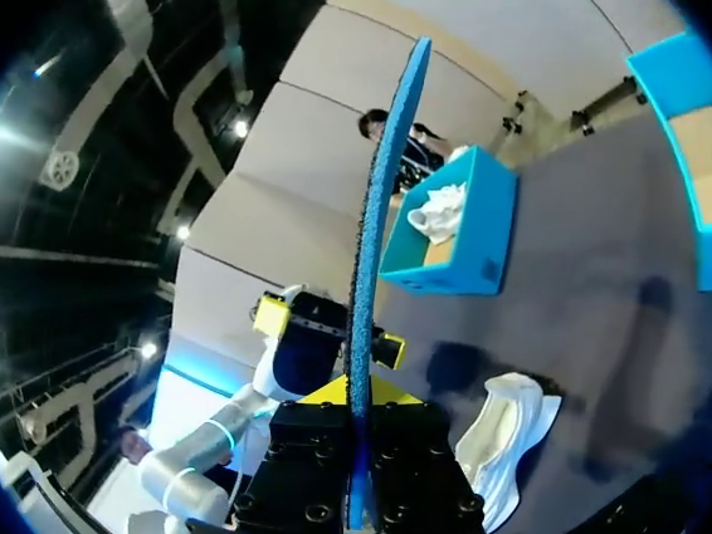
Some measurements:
### Which is at a greater distance from the camera, the point at (276, 456) or the point at (180, 153)?
A: the point at (276, 456) B: the point at (180, 153)
B

### Which is at a greater distance from the camera, the point at (272, 274) or the point at (211, 97)?
A: the point at (211, 97) B: the point at (272, 274)
A

### Which is at a greater distance from the camera, the point at (259, 151) or the point at (532, 179)?
A: the point at (532, 179) B: the point at (259, 151)
B

### Tell me how far into the scene the point at (296, 131) sits, measured from the camera.
A: 1.80 m B: 2.80 m
A

